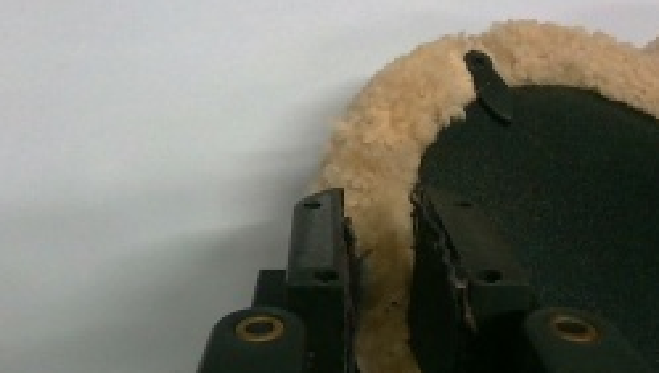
Q: What is the distance between the camera and pixel <297, 257>?
A: 3.3in
Q: What's the depth to pixel <250, 353>?
A: 2.6in
Q: Distance, pixel <215, 160> to pixel <297, 257>?
A: 2.7in
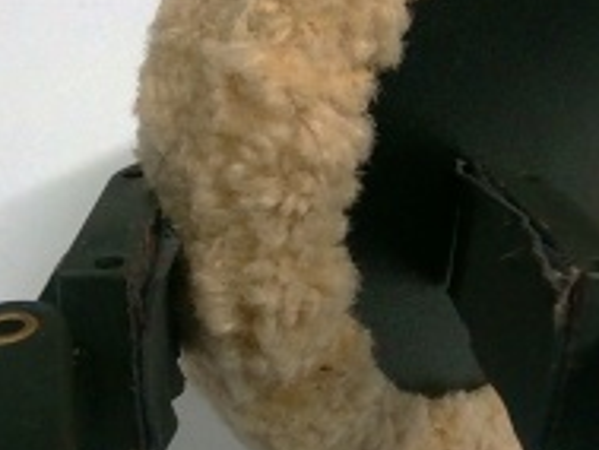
Q: What is the distance between the camera and pixel <99, 366>?
A: 2.9in
Q: What's the depth to pixel <483, 112>?
A: 4.0in
Q: Distance, pixel <343, 347> to pixel <302, 381>?
A: 0.3in
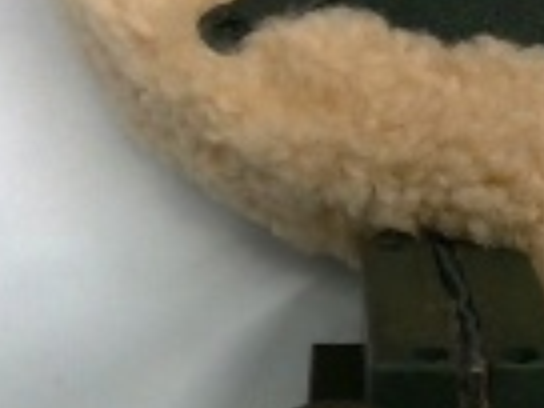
Q: What is the distance between the camera and pixel <178, 230>?
A: 5.0in
Q: What's the depth to pixel <146, 322>?
A: 4.9in
Q: Distance, pixel <178, 230> to pixel <354, 134>?
A: 1.4in
